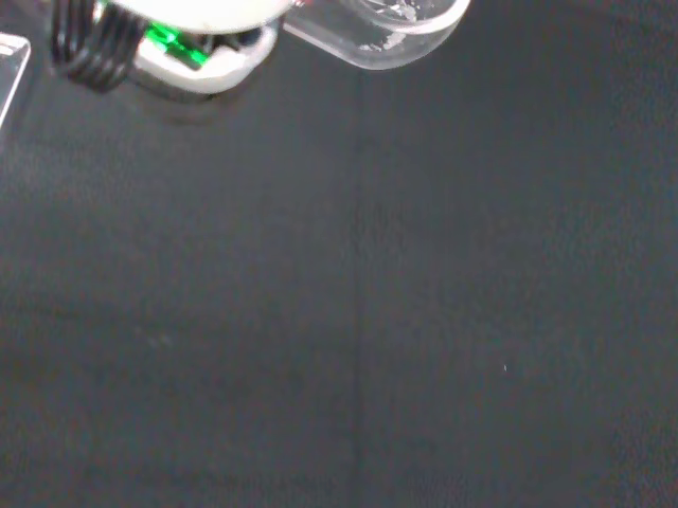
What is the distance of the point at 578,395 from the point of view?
36.3 centimetres

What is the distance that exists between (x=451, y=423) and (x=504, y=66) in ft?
0.944

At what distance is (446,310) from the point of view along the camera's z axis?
14.44 inches

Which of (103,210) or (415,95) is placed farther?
(415,95)

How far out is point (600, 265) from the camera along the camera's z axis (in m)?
0.415

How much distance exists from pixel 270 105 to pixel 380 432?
0.216 meters

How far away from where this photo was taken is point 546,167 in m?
0.449

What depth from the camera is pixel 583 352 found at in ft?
1.241

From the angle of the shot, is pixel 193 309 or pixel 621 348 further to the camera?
pixel 621 348

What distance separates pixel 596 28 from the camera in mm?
550

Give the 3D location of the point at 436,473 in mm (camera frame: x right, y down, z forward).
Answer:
(46, 107, 319)

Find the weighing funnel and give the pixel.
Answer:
[409, 30]

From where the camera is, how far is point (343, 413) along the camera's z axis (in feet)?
1.053

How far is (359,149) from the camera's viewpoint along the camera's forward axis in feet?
1.353

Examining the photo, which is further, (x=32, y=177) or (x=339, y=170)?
(x=339, y=170)

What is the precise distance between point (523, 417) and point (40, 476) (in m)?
0.234

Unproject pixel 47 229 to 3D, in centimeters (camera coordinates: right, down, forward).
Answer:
(-15.0, -1.3, 33.1)

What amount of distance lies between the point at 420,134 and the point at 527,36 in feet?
0.524
